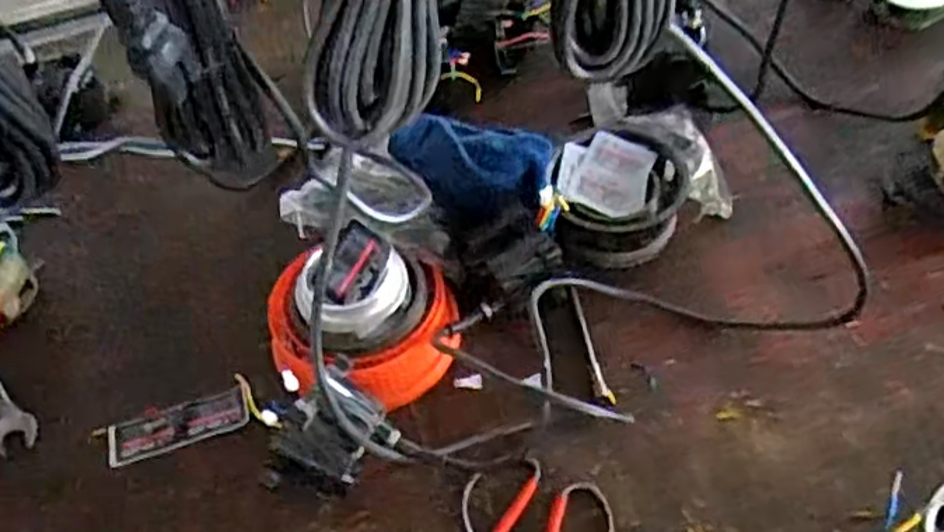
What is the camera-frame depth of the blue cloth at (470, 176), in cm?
79.0
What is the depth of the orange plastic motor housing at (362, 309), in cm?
73.5
